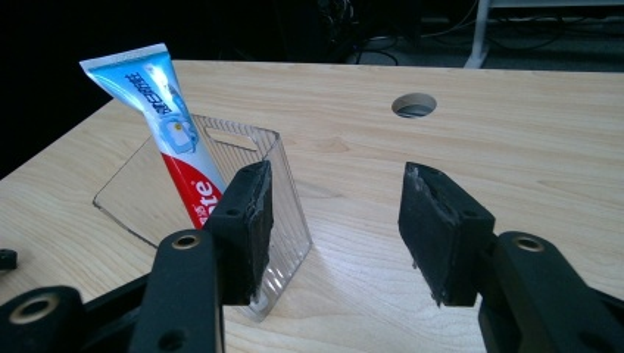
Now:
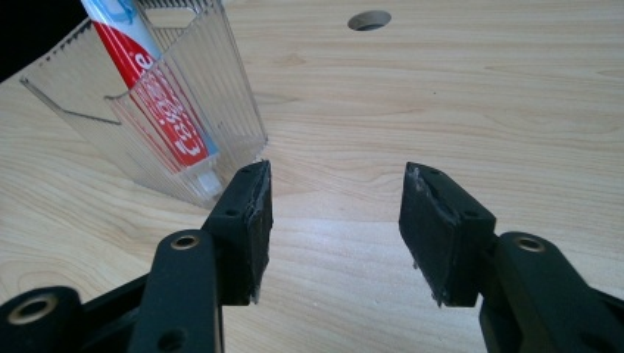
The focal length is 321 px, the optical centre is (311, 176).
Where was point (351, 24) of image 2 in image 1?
[394, 105]
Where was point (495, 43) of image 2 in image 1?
[548, 150]
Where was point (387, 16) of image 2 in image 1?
[432, 101]
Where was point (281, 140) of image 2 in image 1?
[326, 245]
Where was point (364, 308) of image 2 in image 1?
out of view
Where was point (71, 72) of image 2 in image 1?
[135, 185]
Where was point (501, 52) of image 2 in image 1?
[555, 163]
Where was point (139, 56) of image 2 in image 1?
[199, 184]
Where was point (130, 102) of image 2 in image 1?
hidden
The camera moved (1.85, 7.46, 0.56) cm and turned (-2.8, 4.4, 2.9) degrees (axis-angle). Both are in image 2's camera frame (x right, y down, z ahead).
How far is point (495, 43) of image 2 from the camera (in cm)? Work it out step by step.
Match in image 1: (548, 150)
Lens distortion: small
With the camera's turn undone = (548, 150) rotated by (2.8, -4.4, -2.9) degrees = (511, 125)
Parallax in y = 125 - 43 = 82 px
Pixels from centre = 125 - 176 = -51 px
Depth = (focal length × move down - pixels from centre × move ahead) / parallax = (321 × 7.46 - (-51) × 0.56) / 82 = (2394.66 - (-28.56)) / 82 = 2423.22 / 82 = 29.6 cm
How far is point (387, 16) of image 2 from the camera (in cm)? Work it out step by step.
Match in image 1: (432, 101)
Lens distortion: small
With the camera's turn undone = (432, 101) rotated by (2.8, -4.4, -2.9) degrees = (402, 81)
Parallax in y = 81 - 16 = 65 px
Pixels from centre = 81 - 176 = -95 px
Depth = (focal length × move down - pixels from centre × move ahead) / parallax = (321 × 7.46 - (-95) × 0.56) / 65 = (2394.66 - (-53.2)) / 65 = 2447.86 / 65 = 37.7 cm
